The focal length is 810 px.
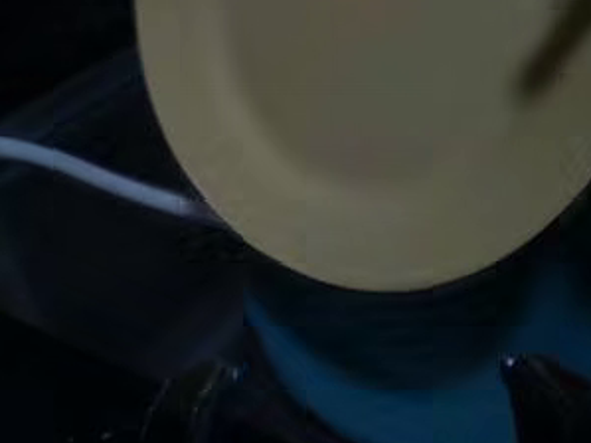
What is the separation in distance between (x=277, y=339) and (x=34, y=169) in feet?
0.542

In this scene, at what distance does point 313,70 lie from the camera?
0.887 ft

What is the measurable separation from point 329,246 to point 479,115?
6.6 centimetres

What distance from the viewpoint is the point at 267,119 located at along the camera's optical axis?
282mm

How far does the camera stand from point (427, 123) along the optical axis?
0.838 feet

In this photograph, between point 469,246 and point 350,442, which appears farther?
point 350,442

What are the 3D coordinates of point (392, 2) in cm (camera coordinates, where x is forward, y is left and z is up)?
(25.2, -3.0, 6.9)

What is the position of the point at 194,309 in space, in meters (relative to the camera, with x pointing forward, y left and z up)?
(0.500, 0.063, -0.055)

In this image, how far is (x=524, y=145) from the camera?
24.0 cm

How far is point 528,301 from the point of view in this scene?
37.2 centimetres

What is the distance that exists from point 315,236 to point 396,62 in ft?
0.209

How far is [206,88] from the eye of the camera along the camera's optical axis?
28.6 cm

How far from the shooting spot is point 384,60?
258 millimetres

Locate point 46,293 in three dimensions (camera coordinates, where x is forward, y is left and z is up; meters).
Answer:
(0.440, 0.137, -0.039)

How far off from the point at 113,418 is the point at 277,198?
0.313 feet

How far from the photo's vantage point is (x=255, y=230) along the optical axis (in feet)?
0.912

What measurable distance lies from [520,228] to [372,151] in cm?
5.6

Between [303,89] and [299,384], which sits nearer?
[303,89]

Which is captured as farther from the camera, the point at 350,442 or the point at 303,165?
the point at 350,442

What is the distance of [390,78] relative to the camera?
10.15 inches

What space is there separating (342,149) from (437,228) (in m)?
0.043
